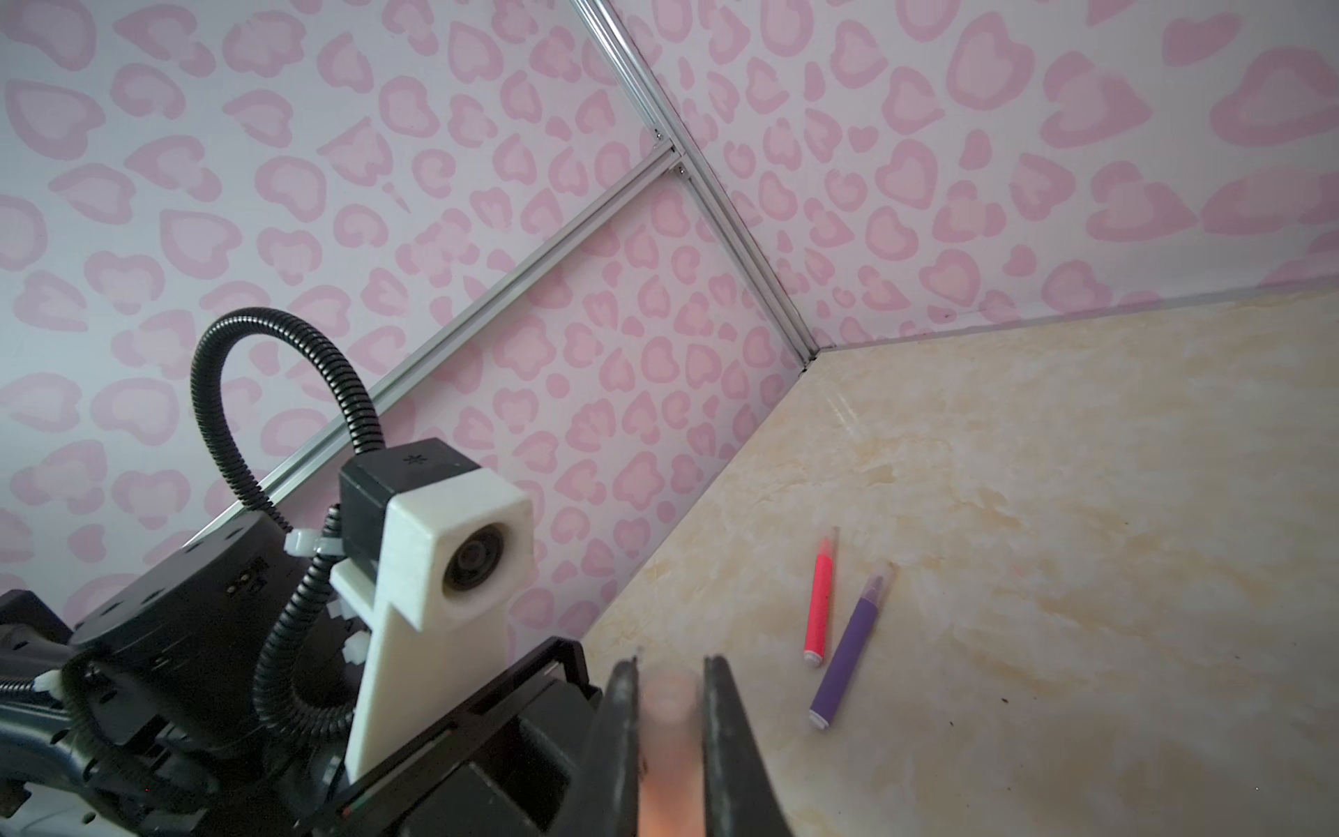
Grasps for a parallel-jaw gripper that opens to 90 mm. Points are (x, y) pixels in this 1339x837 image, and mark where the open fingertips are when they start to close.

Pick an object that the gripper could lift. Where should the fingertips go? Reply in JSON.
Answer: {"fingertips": [[839, 631], [882, 647]]}

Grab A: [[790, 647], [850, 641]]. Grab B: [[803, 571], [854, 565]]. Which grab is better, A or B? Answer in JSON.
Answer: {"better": "B", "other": "blocked"}

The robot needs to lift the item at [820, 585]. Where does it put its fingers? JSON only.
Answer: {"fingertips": [[795, 608], [854, 598]]}

